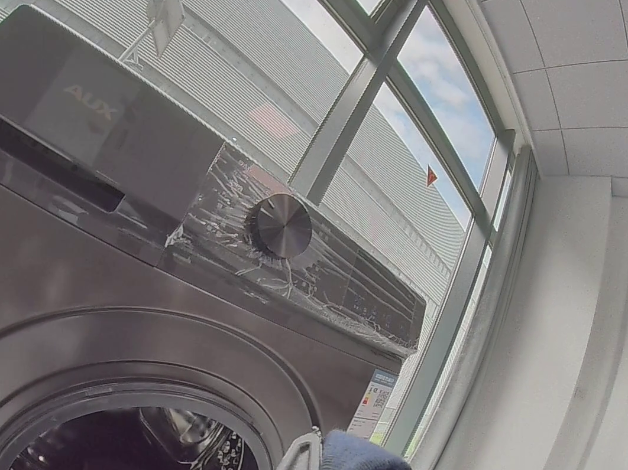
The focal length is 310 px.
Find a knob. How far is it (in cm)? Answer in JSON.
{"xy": [282, 227], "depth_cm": 27.0}
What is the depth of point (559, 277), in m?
2.10
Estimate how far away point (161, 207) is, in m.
0.21
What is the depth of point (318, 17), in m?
1.10
